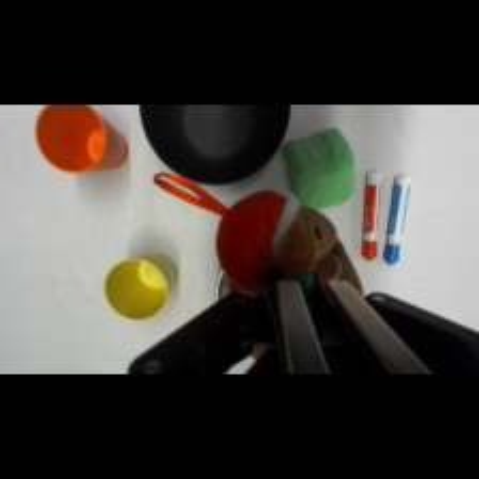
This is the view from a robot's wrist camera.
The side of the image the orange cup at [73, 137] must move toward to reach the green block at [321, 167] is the right.
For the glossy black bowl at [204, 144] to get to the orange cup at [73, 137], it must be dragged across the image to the left.
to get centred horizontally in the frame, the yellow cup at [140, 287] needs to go right.
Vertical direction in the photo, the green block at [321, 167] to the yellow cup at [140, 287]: down.
